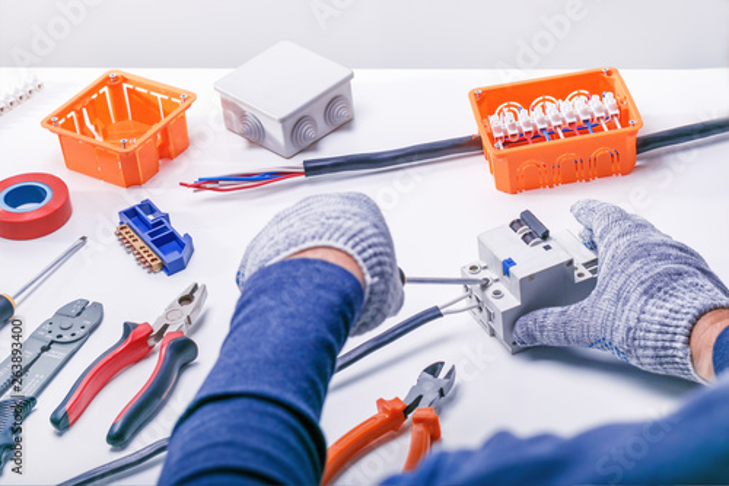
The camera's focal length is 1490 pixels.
Please identify which of the grey knitted glove at (343, 235) and the red handled pliers at (131, 355) is nearest the camera. Use a full sentence.
Of the red handled pliers at (131, 355) and the grey knitted glove at (343, 235), the one nearer the lens is the grey knitted glove.
Is the orange handled pliers at (395, 419) nearer to the camera than the surface at (728, 24), or the other way round? Use a full sentence.
Of the two, the surface at (728, 24) and the orange handled pliers at (395, 419), the one nearest the camera is the orange handled pliers at (395, 419).
As seen in the photo, which lies farther from the camera: the surface at (317, 283) or the surface at (505, 199)? Use a full sentence.
Out of the surface at (317, 283) and the surface at (505, 199), the one further from the camera is the surface at (505, 199).
How far is the orange terminal block box at (557, 129) from where the picture was taken? Use a full sentence.
As far as I can tell, the orange terminal block box at (557, 129) is 122.3 cm from the camera.
Does the black electrical cable at (392, 156) sit beyond the 200 cm mark from the camera? Return a boolean.
false
Camera-to-surface at (543, 151) range? Use a full sentence.
Measured from the camera, the surface at (543, 151) is 118.8 cm away.
